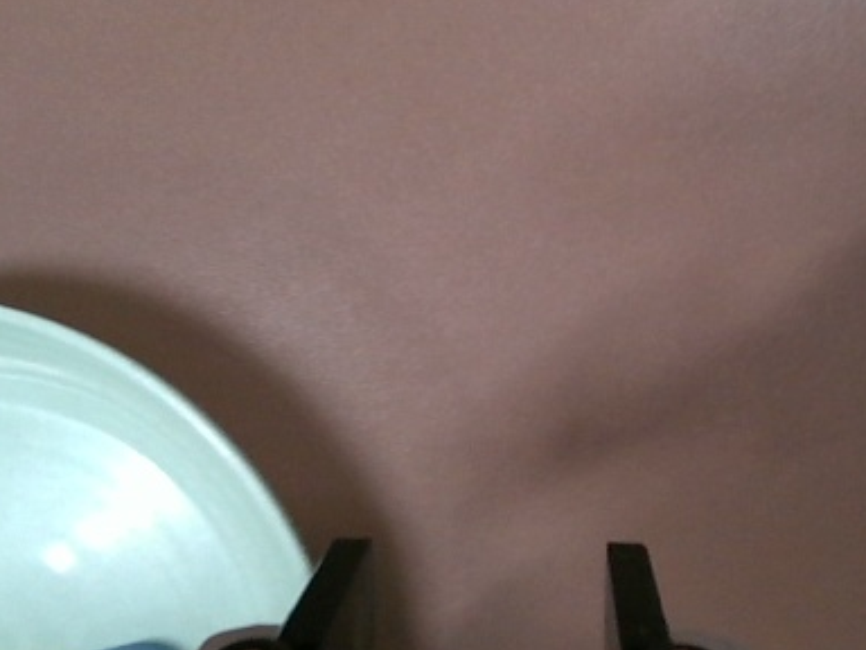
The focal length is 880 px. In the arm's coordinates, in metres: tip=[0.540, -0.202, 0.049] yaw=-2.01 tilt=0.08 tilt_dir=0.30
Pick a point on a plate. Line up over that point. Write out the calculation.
Plate: pixel (25, 499)
Spot straight below the gripper: (513, 527)
Offset right in the image: about -0.124 m
Offset up in the image: about 0.008 m
Image right, in the arm's axes = (cos(yaw), sin(yaw)) = (cos(-2.01), sin(-2.01)) = (-0.425, -0.905)
Image up, in the arm's axes = (-sin(yaw), cos(yaw)) = (0.905, -0.425)
Move = offset right * image right + offset up * image up = -0.124 * (-0.425, -0.905) + 0.008 * (0.905, -0.425) = (0.060, 0.109) m
New position = tip + move = (0.540, -0.202) + (0.060, 0.109) = (0.600, -0.093) m
Distance to move = sqrt(0.060^2 + 0.109^2) = 0.124 m
Lined up before moving (within 0.02 m)? 0.124 >= 0.02, so no
